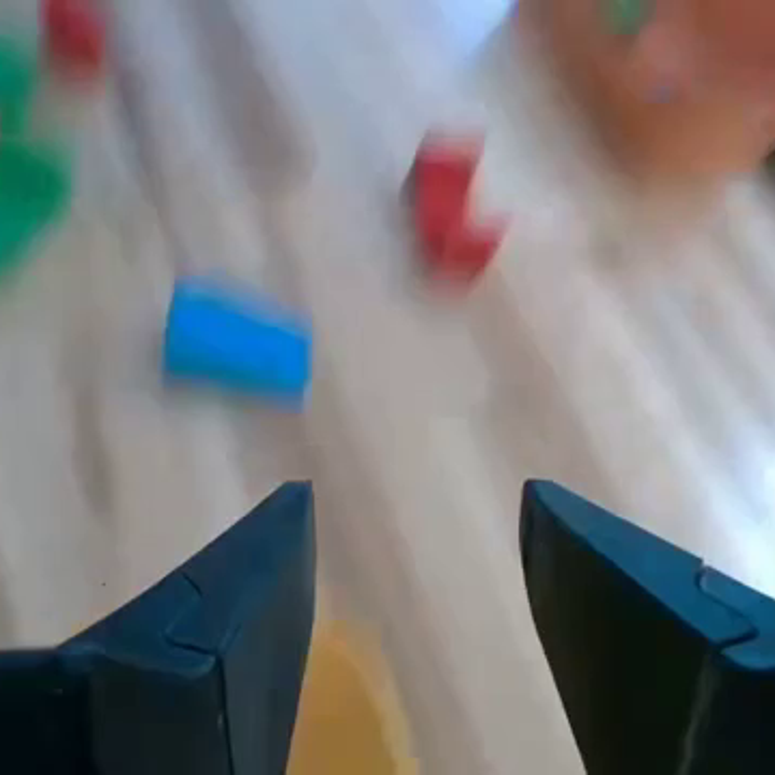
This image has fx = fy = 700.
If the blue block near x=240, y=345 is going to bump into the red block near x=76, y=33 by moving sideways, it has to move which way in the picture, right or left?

Left

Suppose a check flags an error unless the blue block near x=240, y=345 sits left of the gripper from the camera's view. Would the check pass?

Yes

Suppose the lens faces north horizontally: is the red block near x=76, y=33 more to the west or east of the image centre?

West

